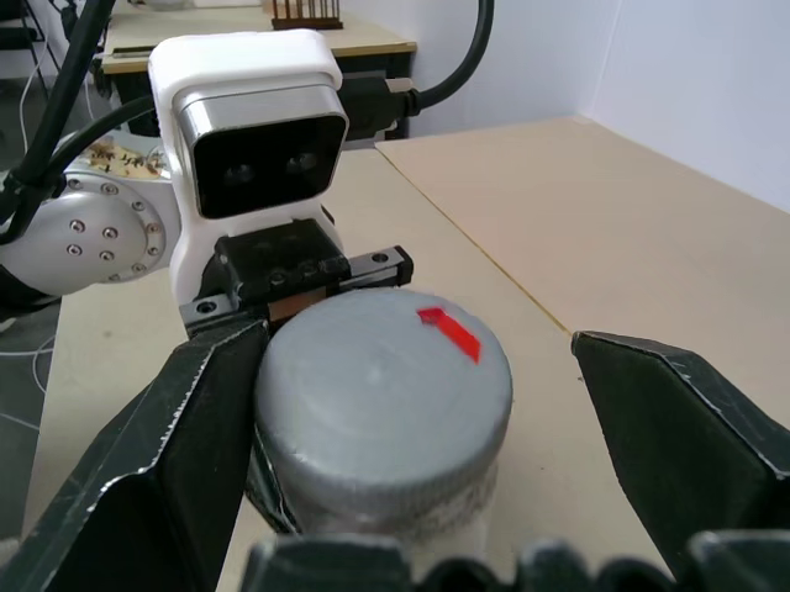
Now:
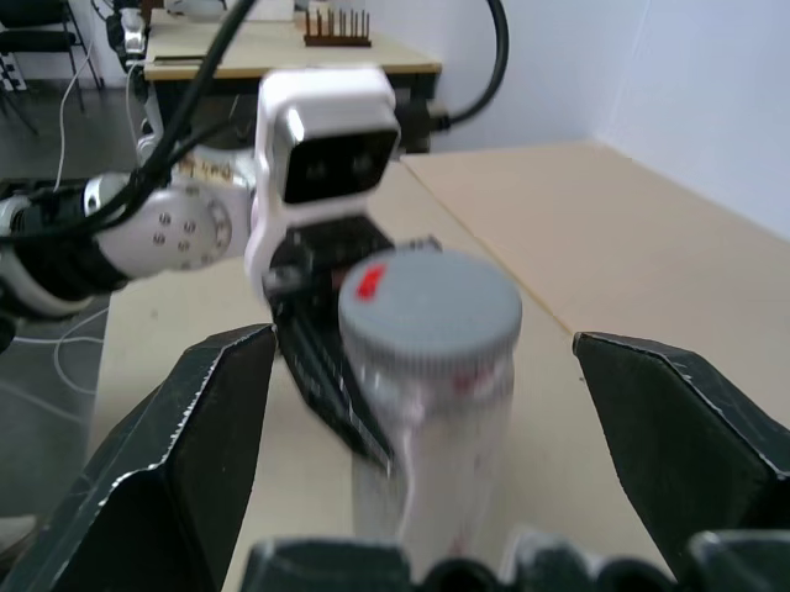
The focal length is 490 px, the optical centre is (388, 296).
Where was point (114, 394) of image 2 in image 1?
[58, 431]
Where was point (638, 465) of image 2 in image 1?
on the gripper
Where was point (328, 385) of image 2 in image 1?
moved
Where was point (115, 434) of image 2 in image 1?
on the gripper
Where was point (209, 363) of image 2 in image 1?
on the gripper
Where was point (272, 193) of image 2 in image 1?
[191, 197]
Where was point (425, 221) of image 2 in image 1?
[404, 211]
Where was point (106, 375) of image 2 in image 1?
[52, 407]
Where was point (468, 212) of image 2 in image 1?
[450, 200]
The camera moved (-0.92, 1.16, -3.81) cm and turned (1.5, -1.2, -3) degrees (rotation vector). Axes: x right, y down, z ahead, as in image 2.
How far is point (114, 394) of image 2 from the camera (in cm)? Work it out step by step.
Same point in image 1: (58, 431)
Lens distortion: small
Without the rotation = (58, 431) rotated by (-1.5, 1.2, 3) degrees = (64, 426)
Parallax in x = 64 - 114 = -50 px
Pixels from centre = 64 - 388 = -324 px
Depth = (focal length · move right - pixels from centre · move ahead) / parallax = (490 · (-0.92) - (-324) · (-3.81)) / (-50) = (-450.8 - 1234.44) / (-50) = -1685.24 / (-50) = 33.7 cm
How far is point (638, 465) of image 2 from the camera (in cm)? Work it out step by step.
Same point in image 1: it moves with the camera, so can't triangulate
Depth ≈ 8.1 cm
